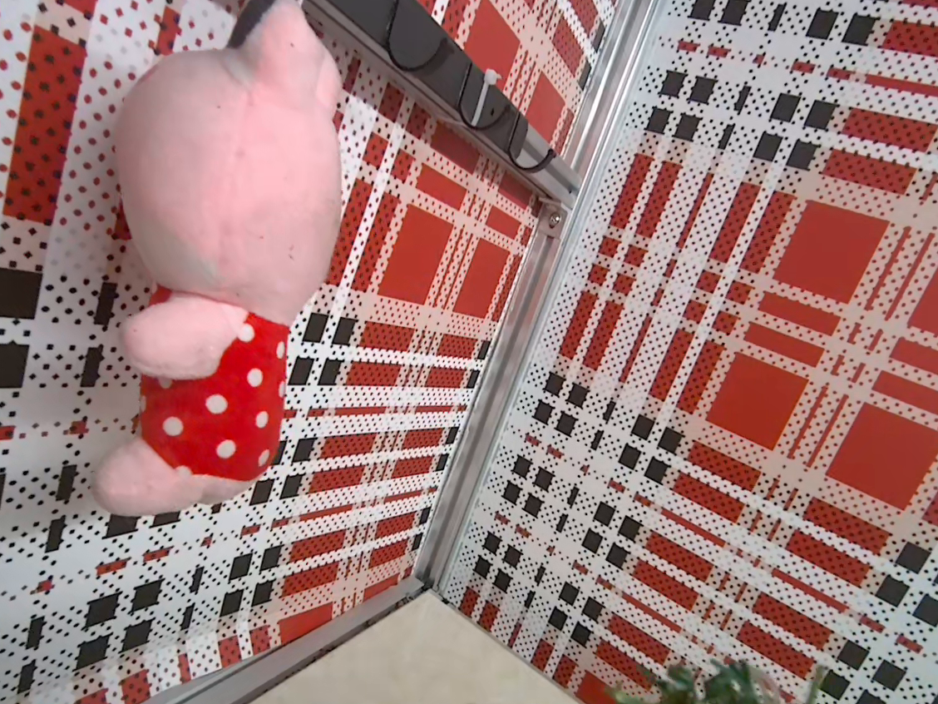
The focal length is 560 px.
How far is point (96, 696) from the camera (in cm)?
39.9
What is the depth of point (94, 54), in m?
0.235
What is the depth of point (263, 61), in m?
0.200
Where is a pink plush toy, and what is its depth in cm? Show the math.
Pixel: (225, 125)
Edges: (137, 249), (328, 261)
Span in the image = √((328 - 137)² + (261 - 249)²) = 191 px
Physical span ≈ 7.4 cm
Distance from the camera = focal length · physical span / span in the image = 560 · 7.4 / 191 = 21.7 cm
